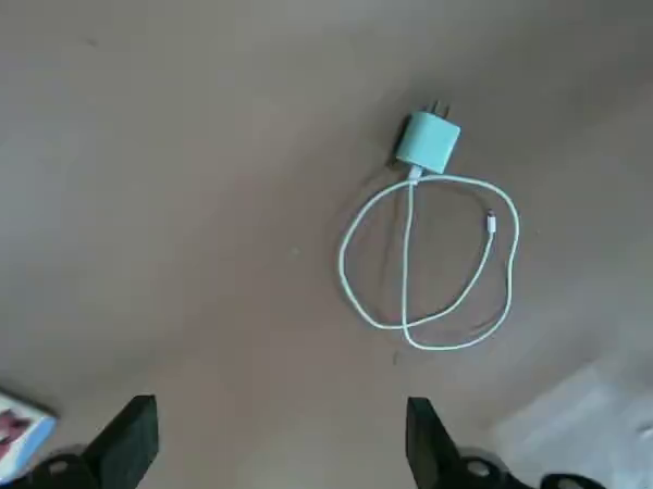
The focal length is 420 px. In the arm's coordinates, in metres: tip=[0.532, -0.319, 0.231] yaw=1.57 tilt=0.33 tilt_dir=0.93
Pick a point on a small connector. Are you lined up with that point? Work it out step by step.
Small connector: pixel (429, 138)
Where the gripper would land: (229, 242)
Offset right in the picture ≈ 0.172 m
Offset up in the picture ≈ 0.087 m
Picture right, in the arm's axes = (cos(yaw), sin(yaw)) = (cos(1.57), sin(1.57)) = (0.001, 1.000)
Picture up, in the arm's axes = (-sin(yaw), cos(yaw)) = (-1.000, 0.001)
Move = offset right * picture right + offset up * picture up = 0.172 * (0.001, 1.000) + 0.087 * (-1.000, 0.001) = (-0.087, 0.172) m
New position = tip + move = (0.532, -0.319) + (-0.087, 0.172) = (0.445, -0.147) m
Distance to move = sqrt((-0.087)^2 + 0.172^2) = 0.193 m
Lined up (within 0.02 m)? 0.193 >= 0.02, so no
